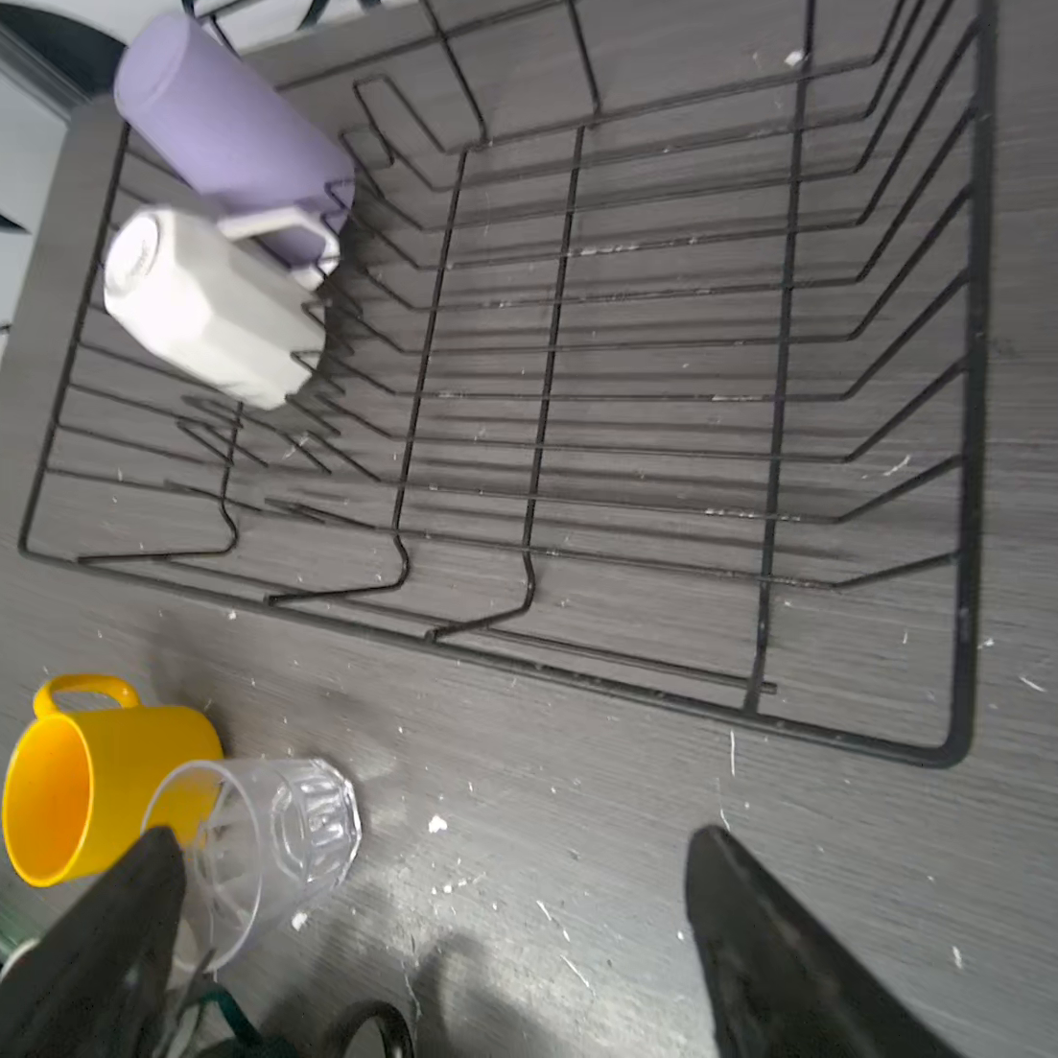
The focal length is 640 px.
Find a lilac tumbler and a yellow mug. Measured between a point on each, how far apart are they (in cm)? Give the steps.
Lilac tumbler: pixel (212, 116), depth ≈ 34.0 cm
Yellow mug: pixel (90, 760), depth ≈ 32.8 cm
Difference in the image plane ≈ 31.7 cm
Depth difference = 34.0 − 32.8 = 1.2 cm
Straight-line distance = √(difference in the image plane² + depth difference²) = √(31.7² + 1.2²) = 31.7 cm
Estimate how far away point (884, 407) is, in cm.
28.1
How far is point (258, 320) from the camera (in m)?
0.358
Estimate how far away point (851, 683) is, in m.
0.268
